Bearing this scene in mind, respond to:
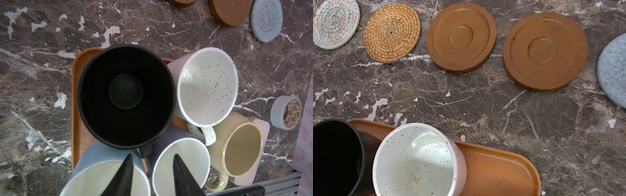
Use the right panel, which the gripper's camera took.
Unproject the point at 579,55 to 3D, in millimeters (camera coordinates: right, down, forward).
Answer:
(144, -50, 306)

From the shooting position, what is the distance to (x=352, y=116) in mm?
332

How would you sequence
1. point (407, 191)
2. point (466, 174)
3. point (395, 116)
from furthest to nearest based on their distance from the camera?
point (395, 116) → point (466, 174) → point (407, 191)

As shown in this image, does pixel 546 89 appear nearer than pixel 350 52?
Yes

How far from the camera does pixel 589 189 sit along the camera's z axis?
0.263 meters

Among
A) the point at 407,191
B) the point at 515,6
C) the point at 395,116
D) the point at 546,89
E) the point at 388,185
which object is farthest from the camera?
the point at 515,6

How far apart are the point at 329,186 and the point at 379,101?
141 millimetres

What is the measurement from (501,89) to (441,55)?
0.105m

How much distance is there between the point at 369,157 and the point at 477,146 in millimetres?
136

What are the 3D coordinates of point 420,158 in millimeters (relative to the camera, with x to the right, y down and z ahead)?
(-69, 79, 276)

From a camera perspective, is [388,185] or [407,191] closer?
[388,185]

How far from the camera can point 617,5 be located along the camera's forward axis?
33.4 centimetres

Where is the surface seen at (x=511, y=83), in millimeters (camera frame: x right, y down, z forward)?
(59, -17, 317)

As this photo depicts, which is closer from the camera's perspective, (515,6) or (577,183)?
(577,183)

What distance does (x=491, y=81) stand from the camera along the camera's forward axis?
0.322 m

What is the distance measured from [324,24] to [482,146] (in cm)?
36.7

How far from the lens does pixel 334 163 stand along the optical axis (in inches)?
9.96

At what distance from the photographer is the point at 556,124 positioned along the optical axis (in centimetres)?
29.2

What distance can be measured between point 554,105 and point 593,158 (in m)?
0.077

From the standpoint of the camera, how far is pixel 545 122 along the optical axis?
294mm

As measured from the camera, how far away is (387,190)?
0.675ft

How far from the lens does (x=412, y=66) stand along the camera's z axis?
0.346 metres

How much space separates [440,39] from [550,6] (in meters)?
0.171
